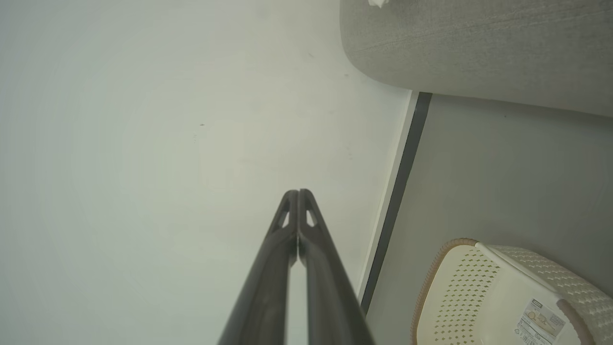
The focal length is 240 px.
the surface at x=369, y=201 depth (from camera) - 28 inches
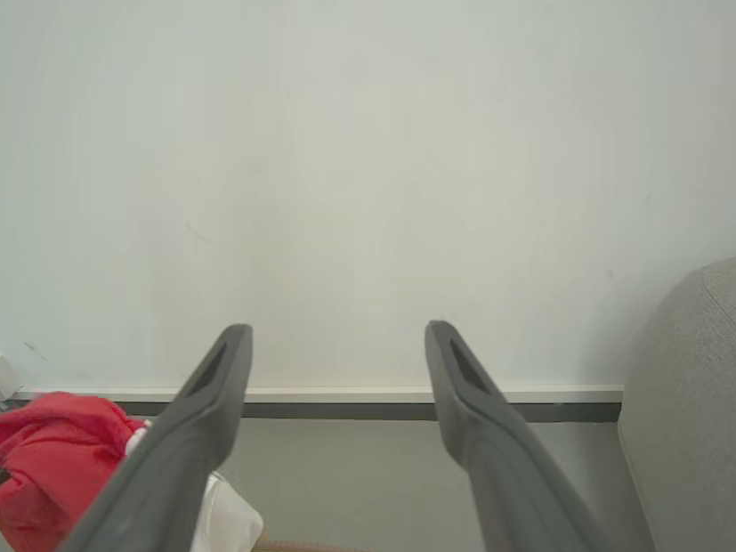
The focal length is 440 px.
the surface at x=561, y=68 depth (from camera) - 17 inches
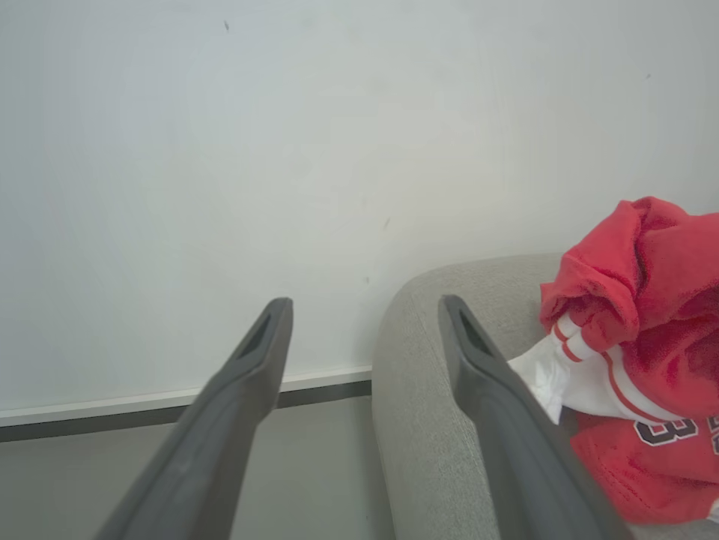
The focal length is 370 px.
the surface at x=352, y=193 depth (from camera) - 19 inches
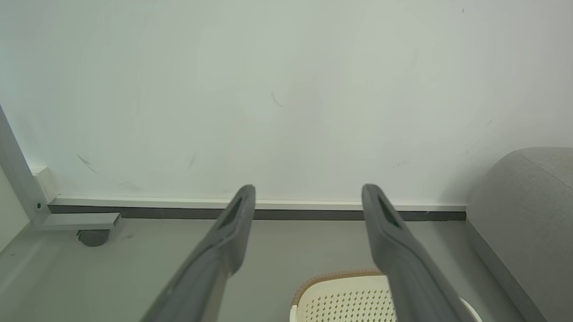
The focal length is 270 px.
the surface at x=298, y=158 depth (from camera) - 28 inches
